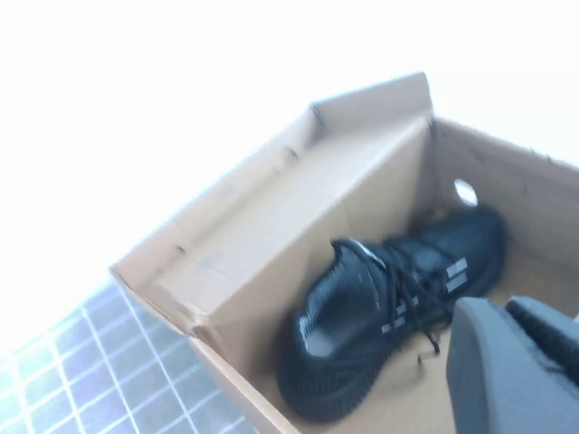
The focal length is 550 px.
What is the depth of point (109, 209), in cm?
60.0
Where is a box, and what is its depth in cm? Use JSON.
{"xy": [366, 165], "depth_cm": 53.3}
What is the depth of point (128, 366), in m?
0.607
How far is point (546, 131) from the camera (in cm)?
67.7
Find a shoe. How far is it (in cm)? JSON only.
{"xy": [384, 291], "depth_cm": 46.8}
